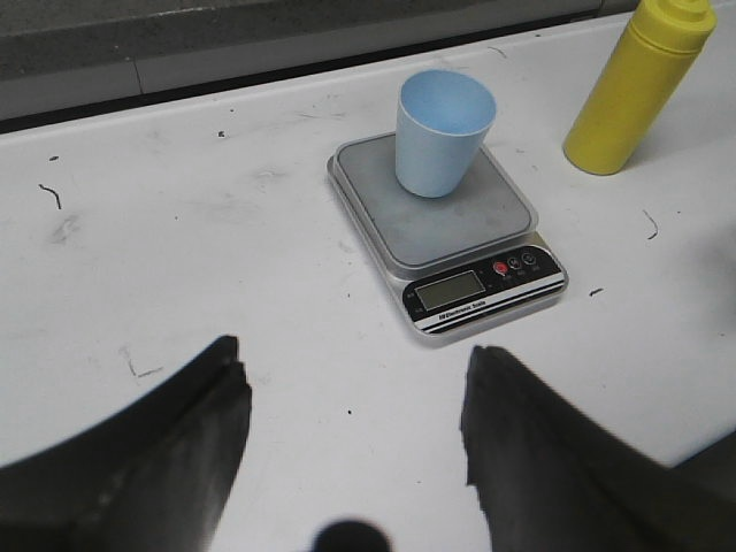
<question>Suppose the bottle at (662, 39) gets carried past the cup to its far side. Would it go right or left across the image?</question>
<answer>Left</answer>
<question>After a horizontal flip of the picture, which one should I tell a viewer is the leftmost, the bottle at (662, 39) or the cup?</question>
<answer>The bottle</answer>
